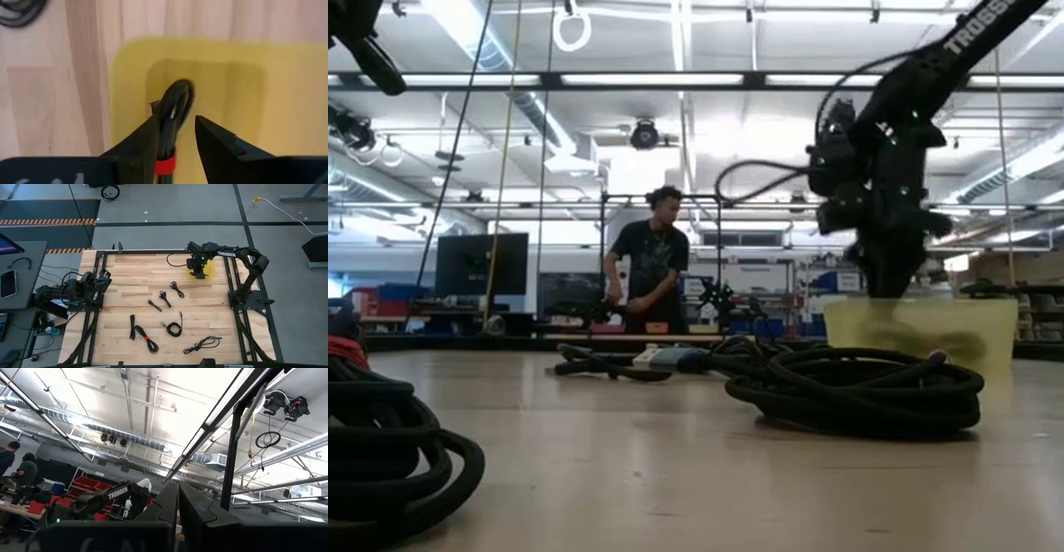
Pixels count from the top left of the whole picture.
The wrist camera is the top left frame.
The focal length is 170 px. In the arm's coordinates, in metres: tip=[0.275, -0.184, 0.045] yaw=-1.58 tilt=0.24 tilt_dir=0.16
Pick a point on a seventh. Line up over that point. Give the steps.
Seventh: at (173, 120)
Going straight down, the gripper lands at: (178, 119)
Offset right in the image ≈ -0.003 m
Offset up in the image ≈ -0.001 m
Image right, in the arm's axes = (cos(yaw), sin(yaw)) = (cos(-1.58), sin(-1.58)) = (-0.009, -1.000)
Image up, in the arm's axes = (-sin(yaw), cos(yaw)) = (1.000, -0.009)
Move = offset right × image right + offset up × image up = -0.003 × (-0.009, -1.000) + (-0.001) × (1.000, -0.009) = (-0.001, 0.003) m
Target = tip + move = (0.275, -0.184) + (-0.001, 0.003) = (0.274, -0.181) m
Distance to move = √((-0.001)² + 0.003²) = 0.003 m
Already lined up (within 0.02 m)? 0.003 < 0.02, so yes
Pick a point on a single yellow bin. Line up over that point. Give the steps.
Single yellow bin: at (128, 71)
Going straight down, the gripper lands at: (178, 119)
Offset right in the image ≈ -0.046 m
Offset up in the image ≈ 0.033 m
Image right, in the arm's axes = (cos(yaw), sin(yaw)) = (cos(-1.58), sin(-1.58)) = (-0.009, -1.000)
Image up, in the arm's axes = (-sin(yaw), cos(yaw)) = (1.000, -0.009)
Move = offset right × image right + offset up × image up = -0.046 × (-0.009, -1.000) + 0.033 × (1.000, -0.009) = (0.033, 0.046) m
Target = tip + move = (0.275, -0.184) + (0.033, 0.046) = (0.308, -0.138) m
Distance to move = √(0.033² + 0.046²) = 0.057 m
Already lined up (within 0.02 m)? 0.057 ≥ 0.02, so no
